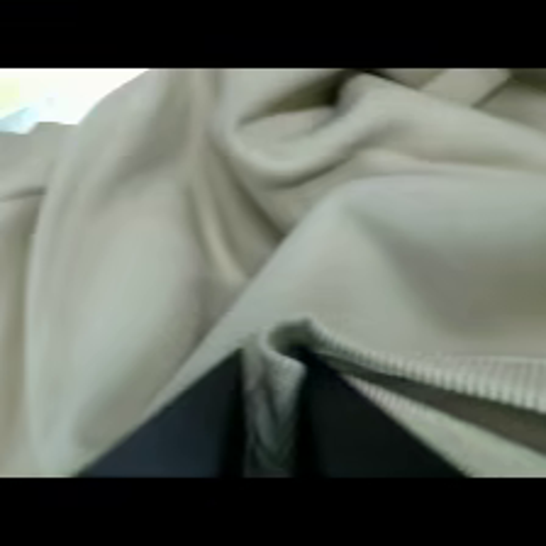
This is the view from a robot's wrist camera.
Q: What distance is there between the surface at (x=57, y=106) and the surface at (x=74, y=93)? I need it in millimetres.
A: 12 millimetres
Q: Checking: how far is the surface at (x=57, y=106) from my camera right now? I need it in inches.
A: 12.2 inches
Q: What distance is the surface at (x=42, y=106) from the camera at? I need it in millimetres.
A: 308 millimetres
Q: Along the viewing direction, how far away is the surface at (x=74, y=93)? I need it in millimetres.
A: 306 millimetres
